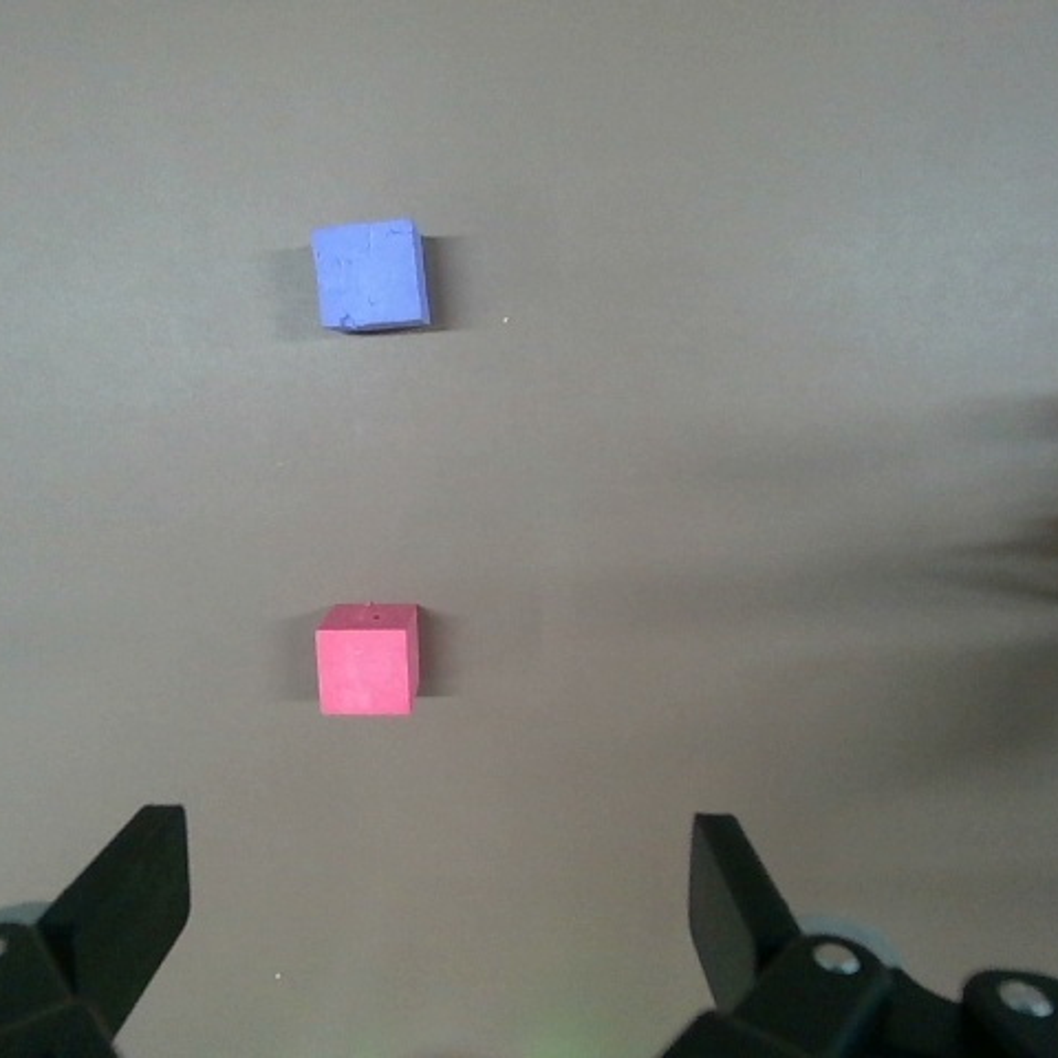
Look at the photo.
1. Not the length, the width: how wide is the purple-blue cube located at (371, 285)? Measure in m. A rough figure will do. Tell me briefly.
The purple-blue cube located at (371, 285) measures 0.06 metres across.
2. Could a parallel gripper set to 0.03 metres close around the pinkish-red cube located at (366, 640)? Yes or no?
No
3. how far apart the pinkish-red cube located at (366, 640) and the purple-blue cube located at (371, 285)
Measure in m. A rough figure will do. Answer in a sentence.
The real-world distance between the pinkish-red cube located at (366, 640) and the purple-blue cube located at (371, 285) is approximately 0.22 metres.
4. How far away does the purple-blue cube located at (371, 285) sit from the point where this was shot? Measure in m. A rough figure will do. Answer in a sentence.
From the viewpoint of this photo, the purple-blue cube located at (371, 285) is 0.51 metres away.
